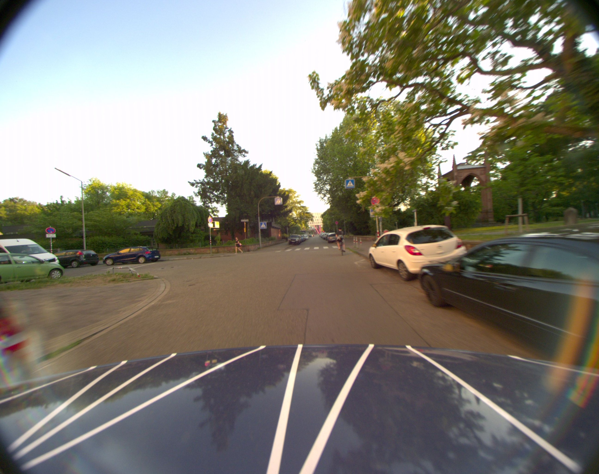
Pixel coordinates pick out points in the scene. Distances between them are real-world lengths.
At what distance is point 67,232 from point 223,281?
31293 millimetres

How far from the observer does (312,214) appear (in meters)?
54.5

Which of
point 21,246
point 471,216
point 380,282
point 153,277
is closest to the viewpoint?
point 380,282

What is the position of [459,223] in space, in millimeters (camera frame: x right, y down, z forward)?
(19987, -1984, 26512)

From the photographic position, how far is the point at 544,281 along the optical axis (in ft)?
6.92

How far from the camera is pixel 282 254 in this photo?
58.6ft

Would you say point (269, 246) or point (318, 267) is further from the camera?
point (269, 246)

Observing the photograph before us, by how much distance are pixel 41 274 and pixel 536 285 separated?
17647 mm

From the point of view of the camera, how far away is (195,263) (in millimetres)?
15707

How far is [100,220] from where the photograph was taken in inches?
921

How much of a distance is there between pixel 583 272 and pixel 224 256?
20.2 metres

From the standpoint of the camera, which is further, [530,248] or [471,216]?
[471,216]

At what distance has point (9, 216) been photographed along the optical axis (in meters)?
67.5

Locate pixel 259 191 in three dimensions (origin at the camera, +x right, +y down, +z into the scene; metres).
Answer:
(-5.48, -6.27, 27.95)

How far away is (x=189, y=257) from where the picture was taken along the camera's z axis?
66.9ft

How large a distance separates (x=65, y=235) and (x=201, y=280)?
30370 mm

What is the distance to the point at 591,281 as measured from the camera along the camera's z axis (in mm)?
1761

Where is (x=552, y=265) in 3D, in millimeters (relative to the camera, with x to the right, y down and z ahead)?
(2526, 263, 2113)

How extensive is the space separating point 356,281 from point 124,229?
3008 cm

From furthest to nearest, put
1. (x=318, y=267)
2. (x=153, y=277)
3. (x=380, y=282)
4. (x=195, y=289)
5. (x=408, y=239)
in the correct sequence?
(x=153, y=277) > (x=318, y=267) > (x=195, y=289) > (x=380, y=282) > (x=408, y=239)

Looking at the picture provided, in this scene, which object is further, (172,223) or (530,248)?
(172,223)

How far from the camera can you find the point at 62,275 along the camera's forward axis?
11.5 meters

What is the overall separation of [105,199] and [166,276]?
7006 centimetres
